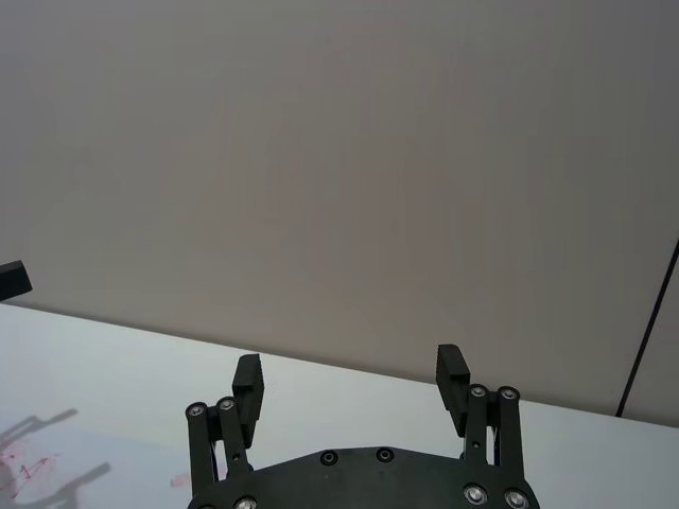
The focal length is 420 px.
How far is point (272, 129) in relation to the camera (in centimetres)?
40.3

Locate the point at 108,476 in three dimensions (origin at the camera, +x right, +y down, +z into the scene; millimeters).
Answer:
(-186, 178, 330)

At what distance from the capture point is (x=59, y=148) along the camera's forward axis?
471 millimetres

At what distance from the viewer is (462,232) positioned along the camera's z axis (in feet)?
1.293

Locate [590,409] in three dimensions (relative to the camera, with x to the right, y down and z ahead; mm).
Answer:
(253, 158, 420)

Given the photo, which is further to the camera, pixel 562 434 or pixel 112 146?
pixel 112 146

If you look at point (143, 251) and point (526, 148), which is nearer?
point (526, 148)

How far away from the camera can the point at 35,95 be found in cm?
44.9

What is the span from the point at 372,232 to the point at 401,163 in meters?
0.073

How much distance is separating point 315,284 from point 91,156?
0.291 meters

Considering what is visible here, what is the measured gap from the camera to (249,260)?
0.460 metres

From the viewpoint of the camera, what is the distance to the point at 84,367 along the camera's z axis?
449 millimetres

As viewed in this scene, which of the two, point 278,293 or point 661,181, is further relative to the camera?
point 278,293

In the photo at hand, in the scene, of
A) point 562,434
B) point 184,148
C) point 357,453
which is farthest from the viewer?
point 184,148

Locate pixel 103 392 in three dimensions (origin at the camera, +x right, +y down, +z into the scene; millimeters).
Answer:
(-238, 139, 413)

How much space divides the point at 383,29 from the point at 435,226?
178mm

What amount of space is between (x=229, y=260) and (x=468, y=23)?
32.6 cm

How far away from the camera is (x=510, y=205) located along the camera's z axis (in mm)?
375

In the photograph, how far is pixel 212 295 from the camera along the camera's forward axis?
0.488 metres

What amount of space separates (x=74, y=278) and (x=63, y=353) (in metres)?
0.109

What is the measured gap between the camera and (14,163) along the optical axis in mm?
494

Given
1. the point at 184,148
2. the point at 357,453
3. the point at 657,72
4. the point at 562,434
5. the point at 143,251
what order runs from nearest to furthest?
1. the point at 357,453
2. the point at 657,72
3. the point at 562,434
4. the point at 184,148
5. the point at 143,251

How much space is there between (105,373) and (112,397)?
1.73 inches
